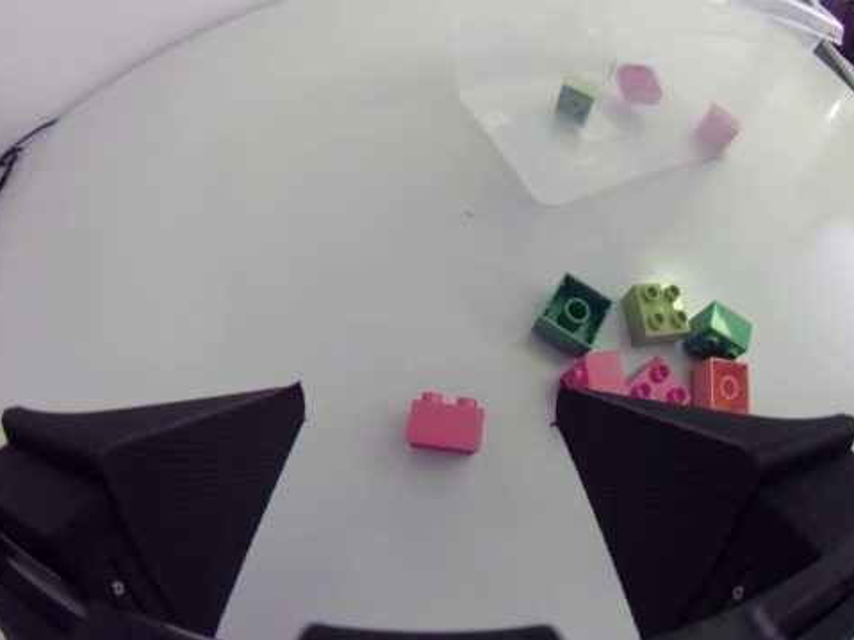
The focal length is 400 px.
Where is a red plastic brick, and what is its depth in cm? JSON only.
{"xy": [443, 426], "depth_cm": 16.3}
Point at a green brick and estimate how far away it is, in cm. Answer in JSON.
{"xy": [574, 312], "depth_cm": 20.5}
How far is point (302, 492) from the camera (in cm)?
17.8
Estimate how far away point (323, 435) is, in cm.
19.1
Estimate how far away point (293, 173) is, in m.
0.27
